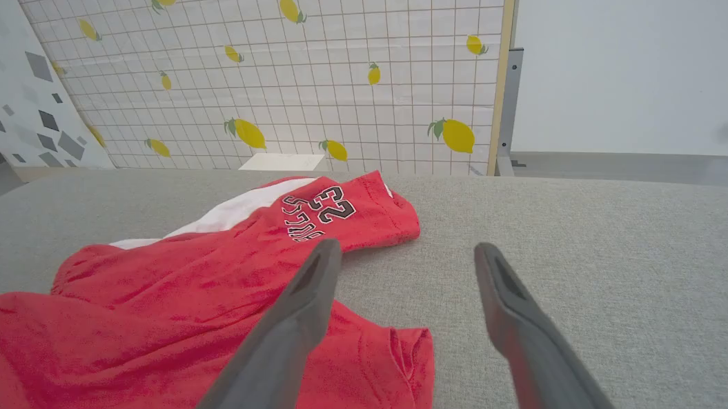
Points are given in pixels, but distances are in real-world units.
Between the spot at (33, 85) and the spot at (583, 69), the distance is 162 cm.
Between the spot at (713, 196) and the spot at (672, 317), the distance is 22 cm.
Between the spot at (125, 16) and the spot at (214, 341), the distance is 103 cm.
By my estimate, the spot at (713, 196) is 32 cm from the camera.
